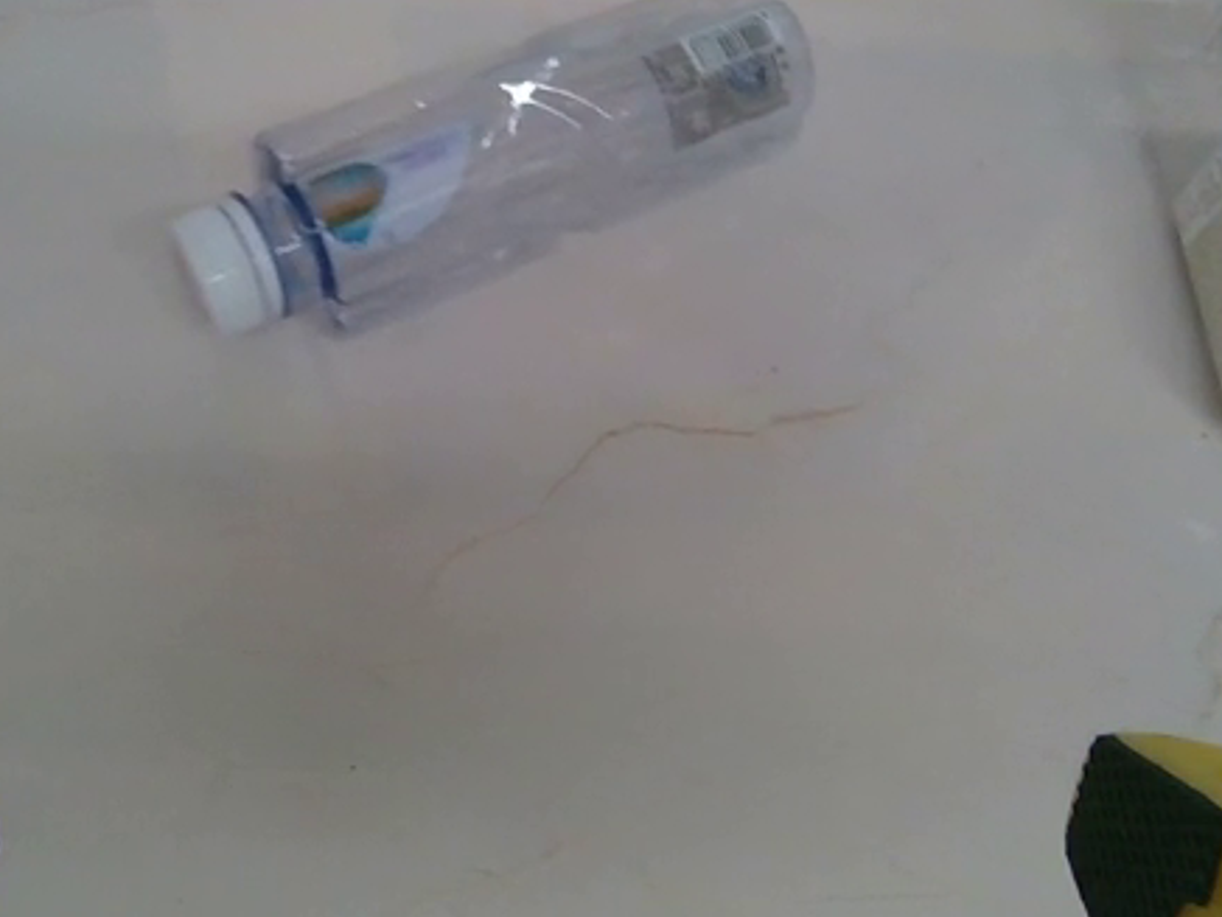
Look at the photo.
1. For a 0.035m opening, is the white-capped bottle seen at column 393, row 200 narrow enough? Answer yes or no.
No.
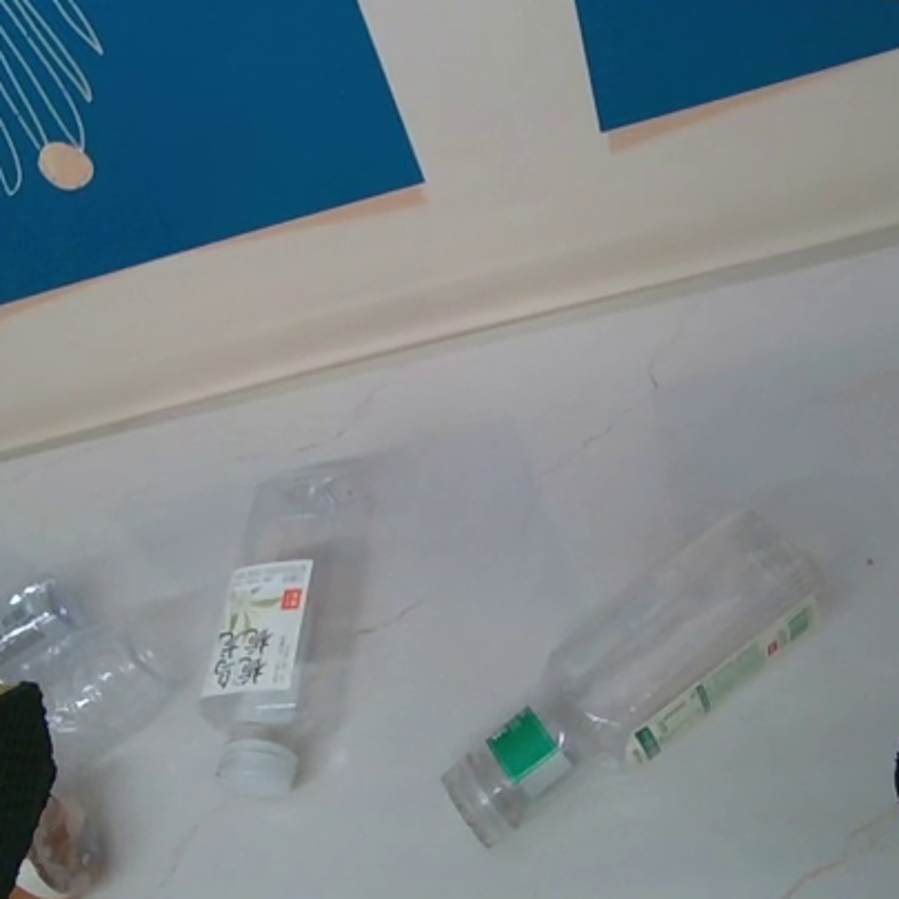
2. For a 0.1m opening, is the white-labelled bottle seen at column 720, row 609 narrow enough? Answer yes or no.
Yes.
